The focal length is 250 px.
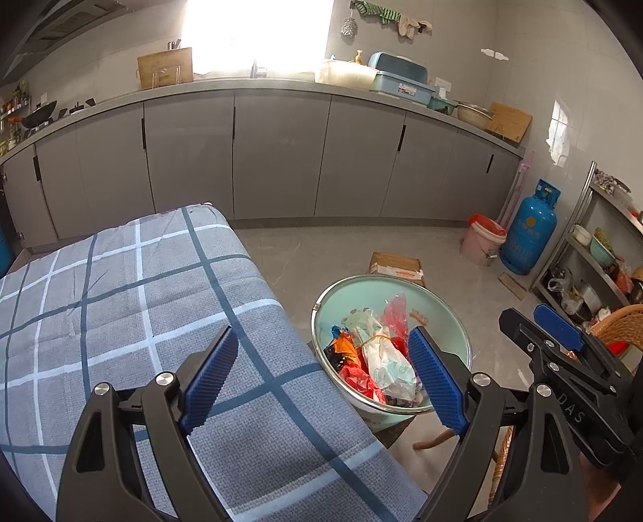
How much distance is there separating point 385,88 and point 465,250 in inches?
42.98

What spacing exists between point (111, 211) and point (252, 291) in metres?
1.23

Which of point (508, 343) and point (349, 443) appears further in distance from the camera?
point (508, 343)

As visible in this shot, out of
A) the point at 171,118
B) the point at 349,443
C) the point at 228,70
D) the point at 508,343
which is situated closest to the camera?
the point at 349,443

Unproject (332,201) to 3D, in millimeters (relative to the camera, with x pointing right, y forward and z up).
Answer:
(56, 1293, 330)

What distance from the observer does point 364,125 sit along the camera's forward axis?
3.430ft

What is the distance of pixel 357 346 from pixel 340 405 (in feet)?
0.47

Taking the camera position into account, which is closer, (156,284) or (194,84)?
(156,284)

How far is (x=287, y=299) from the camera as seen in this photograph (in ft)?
3.21

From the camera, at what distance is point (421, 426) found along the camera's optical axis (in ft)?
2.02

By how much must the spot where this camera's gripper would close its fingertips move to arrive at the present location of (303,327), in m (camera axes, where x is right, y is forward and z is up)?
(-0.068, 0.757, -0.198)

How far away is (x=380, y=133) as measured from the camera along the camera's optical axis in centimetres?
108.6

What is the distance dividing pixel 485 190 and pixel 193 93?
1.91m

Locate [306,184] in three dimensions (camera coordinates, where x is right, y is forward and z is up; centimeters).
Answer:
(-7.5, 118.9, 39.3)

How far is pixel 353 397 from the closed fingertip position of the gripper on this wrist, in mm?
138

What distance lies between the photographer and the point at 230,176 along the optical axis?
3.452 feet

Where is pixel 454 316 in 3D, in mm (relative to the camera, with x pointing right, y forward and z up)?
(193, 320, -76)

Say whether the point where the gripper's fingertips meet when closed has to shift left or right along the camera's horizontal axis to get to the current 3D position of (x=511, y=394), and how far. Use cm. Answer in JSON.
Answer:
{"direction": "right", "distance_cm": 6.8}

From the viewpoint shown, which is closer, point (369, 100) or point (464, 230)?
point (369, 100)

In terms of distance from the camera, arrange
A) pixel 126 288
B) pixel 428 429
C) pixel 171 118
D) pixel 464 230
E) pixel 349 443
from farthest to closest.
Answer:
pixel 464 230, pixel 171 118, pixel 428 429, pixel 126 288, pixel 349 443

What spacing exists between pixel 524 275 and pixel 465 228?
605 mm

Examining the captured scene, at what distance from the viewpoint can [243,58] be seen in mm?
1033

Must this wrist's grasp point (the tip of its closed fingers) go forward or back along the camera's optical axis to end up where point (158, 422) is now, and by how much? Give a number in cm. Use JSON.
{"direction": "back", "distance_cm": 8.3}

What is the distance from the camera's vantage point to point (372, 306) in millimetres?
401

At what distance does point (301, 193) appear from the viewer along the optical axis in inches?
47.80

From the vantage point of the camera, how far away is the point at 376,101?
37.88 inches

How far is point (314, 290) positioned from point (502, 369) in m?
0.91
